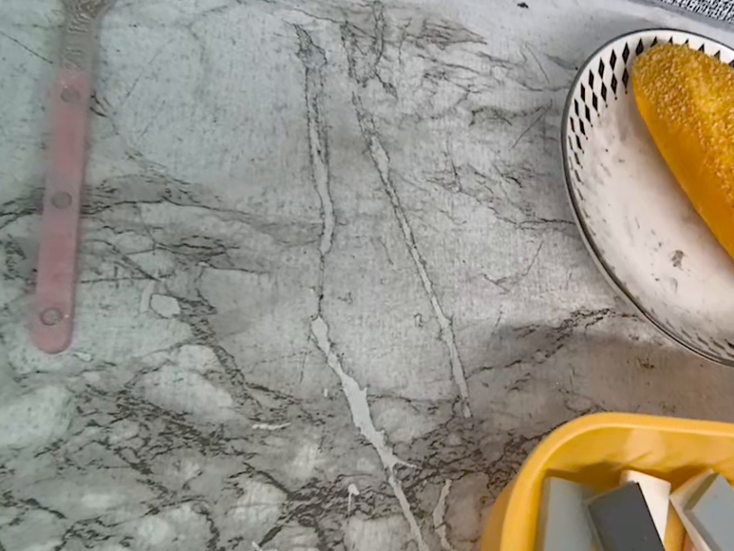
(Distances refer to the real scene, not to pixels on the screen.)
### Distance of the spot at pixel (210, 104) relative to the spot at pixel (215, 123)?
10 millimeters

### From this vantage point, how far off is the spot at pixel (215, 123)?
321 millimeters.

### How far away from the viewer does the spot at pixel (598, 468) sit?
Estimated at 270 millimeters.

### How far is the spot at pixel (511, 422) away from the spot at pixel (568, 325)?
Estimated: 58 millimeters.

